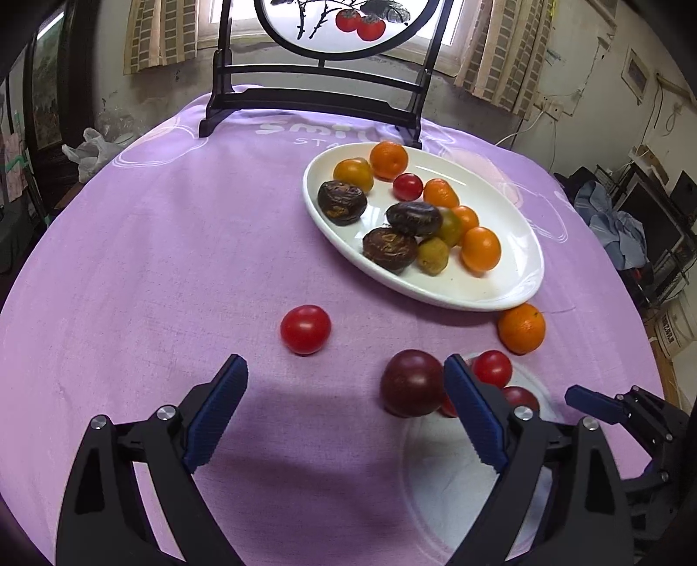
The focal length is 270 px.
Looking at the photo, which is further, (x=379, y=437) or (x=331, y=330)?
(x=331, y=330)

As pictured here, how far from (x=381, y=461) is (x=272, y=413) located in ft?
0.221

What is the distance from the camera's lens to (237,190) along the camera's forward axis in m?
0.242

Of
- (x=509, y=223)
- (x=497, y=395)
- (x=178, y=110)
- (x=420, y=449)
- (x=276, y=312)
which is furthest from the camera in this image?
(x=178, y=110)

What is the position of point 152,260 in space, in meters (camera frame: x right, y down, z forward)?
(-0.154, -0.021, 0.175)

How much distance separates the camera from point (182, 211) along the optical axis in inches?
8.32

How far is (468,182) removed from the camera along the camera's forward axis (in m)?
0.308

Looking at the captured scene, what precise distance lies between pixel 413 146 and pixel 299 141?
0.177 meters

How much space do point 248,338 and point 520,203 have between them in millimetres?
428

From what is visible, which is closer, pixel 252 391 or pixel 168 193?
pixel 252 391

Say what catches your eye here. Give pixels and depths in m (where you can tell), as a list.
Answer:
- round painted panel (322, 26)
- loose red tomato (306, 328): 0.148 m
- orange (521, 328): 0.172 m
- white plate (518, 227): 0.263 m
- dark plum (412, 383): 0.129 m

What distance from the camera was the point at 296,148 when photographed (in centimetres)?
31.1

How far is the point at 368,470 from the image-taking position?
0.122m

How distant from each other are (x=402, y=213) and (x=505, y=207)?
0.636 feet

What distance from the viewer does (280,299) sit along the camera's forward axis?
180 millimetres

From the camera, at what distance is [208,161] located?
26.8 cm

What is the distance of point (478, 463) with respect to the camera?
12.9cm

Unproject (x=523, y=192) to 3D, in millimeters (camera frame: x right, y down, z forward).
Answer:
(321, -169, 381)
